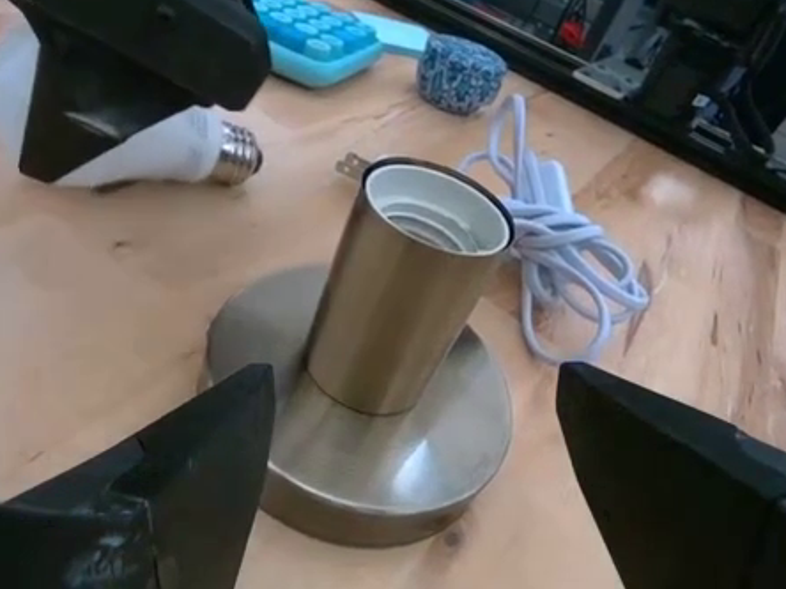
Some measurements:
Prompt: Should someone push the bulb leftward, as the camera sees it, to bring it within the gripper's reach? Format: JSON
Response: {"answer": "no"}

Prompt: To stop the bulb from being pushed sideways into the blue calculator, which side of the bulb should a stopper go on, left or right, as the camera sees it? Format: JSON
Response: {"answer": "right"}

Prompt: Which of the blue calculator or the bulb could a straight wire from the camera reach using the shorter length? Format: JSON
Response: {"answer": "the bulb"}

